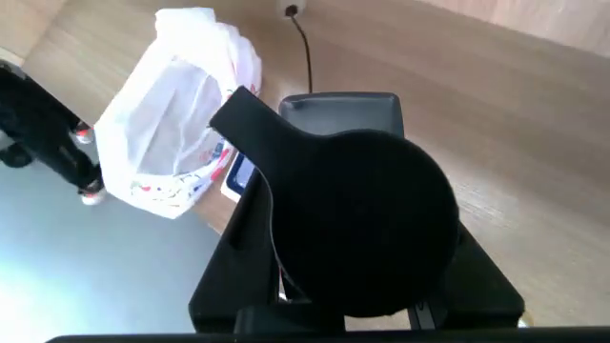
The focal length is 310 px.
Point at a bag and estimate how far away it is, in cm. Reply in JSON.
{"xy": [164, 152], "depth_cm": 55.7}
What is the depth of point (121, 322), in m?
1.33
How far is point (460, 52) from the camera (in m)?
0.45
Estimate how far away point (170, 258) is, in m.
1.35
